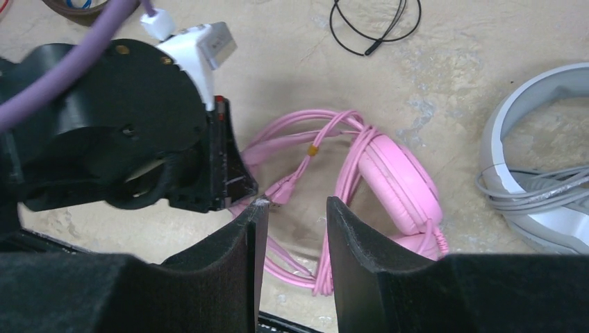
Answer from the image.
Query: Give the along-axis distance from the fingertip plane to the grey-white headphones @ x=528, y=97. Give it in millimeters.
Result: 152 millimeters
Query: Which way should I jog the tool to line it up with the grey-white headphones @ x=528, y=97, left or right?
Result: right
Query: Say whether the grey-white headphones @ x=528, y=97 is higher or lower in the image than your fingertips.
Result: higher
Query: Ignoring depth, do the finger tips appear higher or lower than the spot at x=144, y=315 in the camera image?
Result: higher
